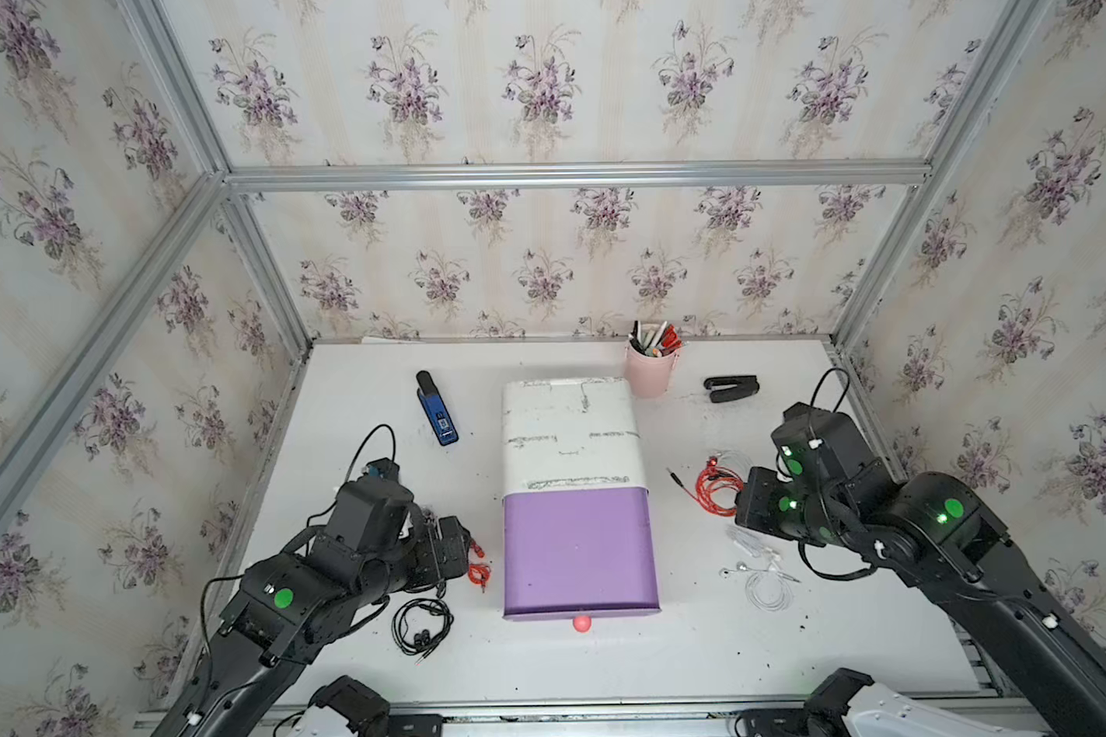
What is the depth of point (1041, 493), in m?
0.794
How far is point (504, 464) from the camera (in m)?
0.786
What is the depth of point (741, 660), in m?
0.821
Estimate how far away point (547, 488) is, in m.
0.745
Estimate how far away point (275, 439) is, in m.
1.127
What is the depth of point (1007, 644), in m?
0.417
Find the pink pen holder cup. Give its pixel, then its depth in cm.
(653, 352), 104.3 cm
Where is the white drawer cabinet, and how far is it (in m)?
(554, 432), 0.797 m
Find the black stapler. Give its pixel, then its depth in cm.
(741, 385), 113.0 cm
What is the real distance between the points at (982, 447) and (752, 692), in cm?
53.2
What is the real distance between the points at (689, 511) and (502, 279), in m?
0.647
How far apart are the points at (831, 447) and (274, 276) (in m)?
1.035
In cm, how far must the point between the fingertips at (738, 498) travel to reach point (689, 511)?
6.2
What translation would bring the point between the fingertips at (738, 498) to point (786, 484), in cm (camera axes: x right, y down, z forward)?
1.4, -3.4, -10.8
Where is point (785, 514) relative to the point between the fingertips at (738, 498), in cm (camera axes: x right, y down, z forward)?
0.5, -0.7, -13.0
